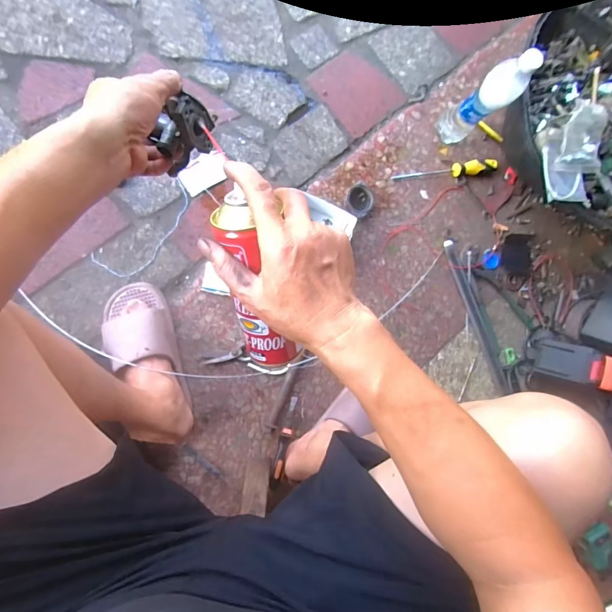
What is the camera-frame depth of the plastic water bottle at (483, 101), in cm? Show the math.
Opposite edges: (442, 142), (540, 49)
Actual span across the view ≈ 24.3 cm
Apparent span = √((540 - 442)² + (142 - 49)²) = 135 px
Focal length ≈ 370 px
Depth = focal length × actual span / apparent span = 370 × 24.3 / 135 = 66.6 cm
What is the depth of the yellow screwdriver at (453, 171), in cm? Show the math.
Opposite edges: (391, 176), (498, 165)
Actual span across the view ≈ 22.4 cm
Apparent span = √((498 - 391)² + (176 - 165)²) = 108 px
Depth = focal length × actual span / apparent span = 370 × 22.4 / 108 = 76.7 cm
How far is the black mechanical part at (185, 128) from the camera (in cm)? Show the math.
Opposite edges: (151, 144), (204, 106)
Actual span across the view ≈ 7.0 cm
Apparent span = √((204 - 151)² + (144 - 106)²) = 65 px
Depth = focal length × actual span / apparent span = 370 × 7.0 / 65 = 39.8 cm
